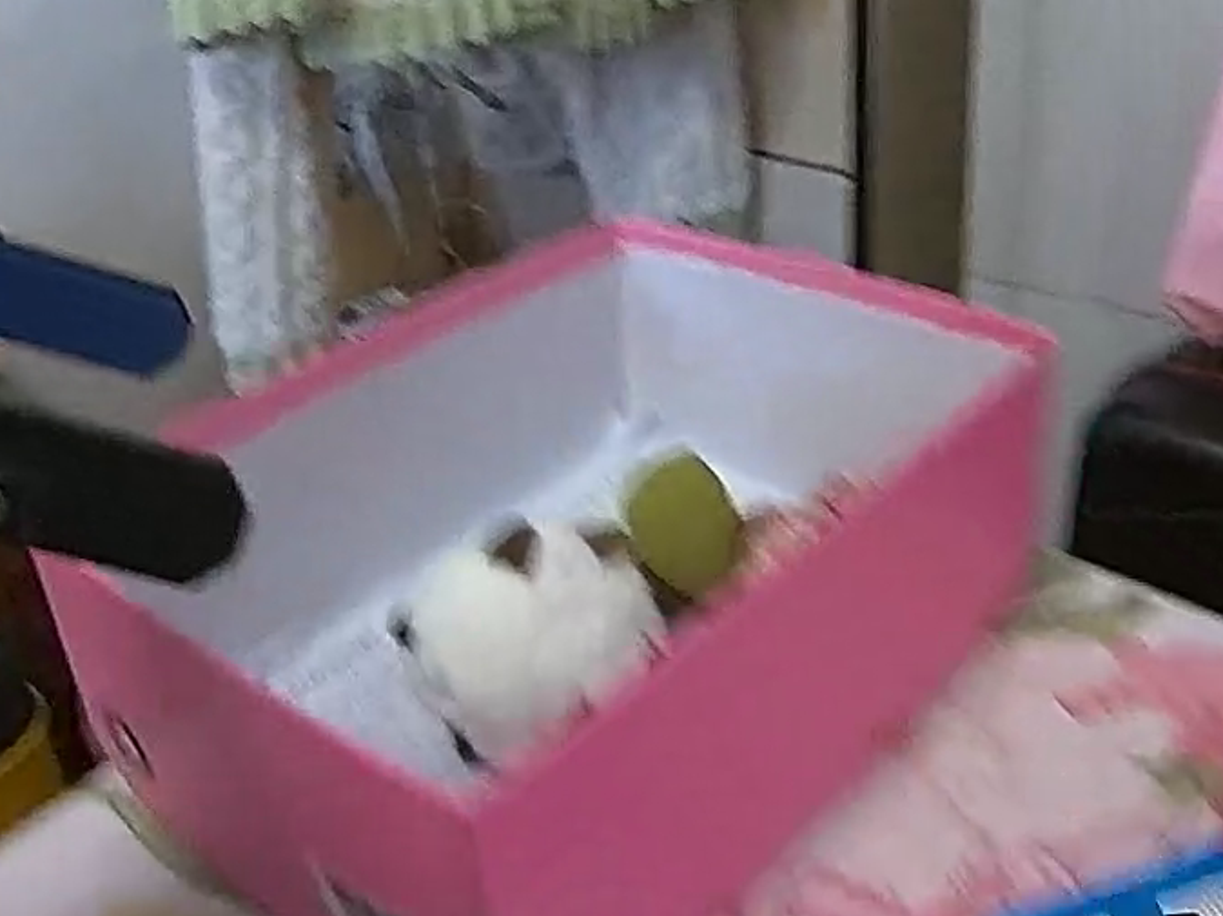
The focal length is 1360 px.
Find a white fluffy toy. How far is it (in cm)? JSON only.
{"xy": [525, 626], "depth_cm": 39.9}
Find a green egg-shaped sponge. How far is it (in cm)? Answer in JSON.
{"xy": [677, 512], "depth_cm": 47.7}
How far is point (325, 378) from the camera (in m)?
0.442
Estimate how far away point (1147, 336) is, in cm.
113.1
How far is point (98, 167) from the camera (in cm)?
142.3
